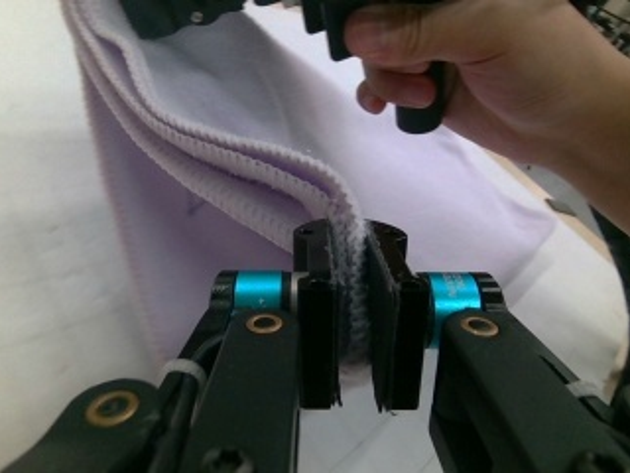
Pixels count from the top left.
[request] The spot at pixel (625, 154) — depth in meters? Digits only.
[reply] 0.189
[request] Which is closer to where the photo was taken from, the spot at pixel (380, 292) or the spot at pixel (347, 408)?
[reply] spot at pixel (380, 292)
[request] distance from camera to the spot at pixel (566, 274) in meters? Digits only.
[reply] 0.377
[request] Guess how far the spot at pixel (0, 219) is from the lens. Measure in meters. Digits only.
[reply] 0.172
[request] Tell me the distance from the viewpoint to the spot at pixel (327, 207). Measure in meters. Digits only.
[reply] 0.113
